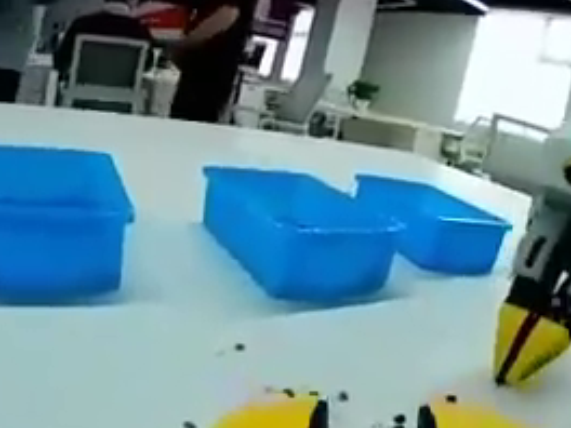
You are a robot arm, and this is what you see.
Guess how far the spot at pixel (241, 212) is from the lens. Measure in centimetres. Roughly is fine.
about 36cm
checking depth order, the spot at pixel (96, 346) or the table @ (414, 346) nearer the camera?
the spot at pixel (96, 346)
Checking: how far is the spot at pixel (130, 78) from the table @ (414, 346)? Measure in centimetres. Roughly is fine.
about 257cm
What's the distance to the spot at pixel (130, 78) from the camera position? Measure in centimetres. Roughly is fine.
about 249cm
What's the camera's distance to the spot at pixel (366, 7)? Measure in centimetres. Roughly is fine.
about 516cm
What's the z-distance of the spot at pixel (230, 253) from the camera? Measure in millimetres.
about 381mm
